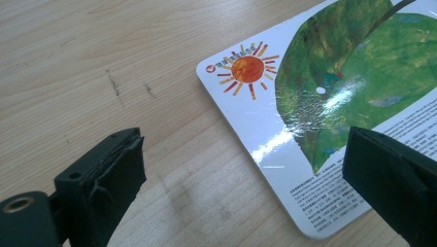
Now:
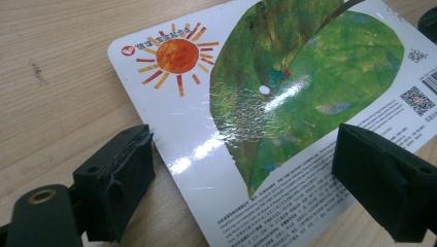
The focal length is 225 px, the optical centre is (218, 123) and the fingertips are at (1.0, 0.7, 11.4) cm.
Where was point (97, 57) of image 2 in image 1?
[186, 75]
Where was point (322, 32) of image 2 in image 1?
[371, 36]
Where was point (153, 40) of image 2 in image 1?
[227, 59]
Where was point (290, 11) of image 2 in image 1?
[339, 22]
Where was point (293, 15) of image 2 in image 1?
[342, 25]
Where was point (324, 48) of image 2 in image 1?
[374, 50]
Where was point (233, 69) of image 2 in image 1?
[293, 76]
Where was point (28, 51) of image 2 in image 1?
[141, 76]
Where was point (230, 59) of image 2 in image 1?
[289, 67]
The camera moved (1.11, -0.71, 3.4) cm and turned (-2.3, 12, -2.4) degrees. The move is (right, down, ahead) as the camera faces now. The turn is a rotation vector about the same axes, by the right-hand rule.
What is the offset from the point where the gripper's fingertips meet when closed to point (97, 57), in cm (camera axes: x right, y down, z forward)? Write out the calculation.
In image 1: (186, 75)
Lens distortion: small
Without the rotation = (186, 75) rotated by (2.3, -12, 2.4) degrees = (138, 60)
Disparity in x = 138 − 97 = 41 px
Pixels from centre = 138 − 218 = -80 px
Depth = (focal length × move right − pixels from centre × move ahead) / disparity = (225 × 1.11 − (-80) × 3.4) / 41 = (249.75 − (-272)) / 41 = 521.75 / 41 = 12.7 cm
Right of the camera = (x − centre x) × depth / focal length = (97 − 218) × 12.7 / 225 = -6.8 cm
Down from the camera = (y − centre y) × depth / focal length = (57 − 123) × 12.7 / 225 = -3.7 cm
From the fingertips = (right, down, depth) − fingertips = (-6.8, -3.7, 12.7) − (1.0, 0.7, 11.4) = (-7.8, -4.4, 1.3) cm
Would closing now pinch that exact spot? no
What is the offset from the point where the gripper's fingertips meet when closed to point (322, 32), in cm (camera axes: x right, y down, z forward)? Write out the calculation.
In image 1: (371, 36)
Lens distortion: small
Without the rotation = (371, 36) rotated by (2.3, -12, 2.4) degrees = (315, 41)
Disparity in y = 41 − 32 = 9 px, too small to triangulate
Depth ≈ 13.5 cm
Right of the camera ≈ 6.3 cm
Down from the camera ≈ -5.6 cm
From the fingertips = (right, down, depth) − fingertips = (6.3, -5.6, 13.5) − (1.0, 0.7, 11.4) = (5.3, -6.3, 2.1) cm
Would closing now pinch that exact spot? no
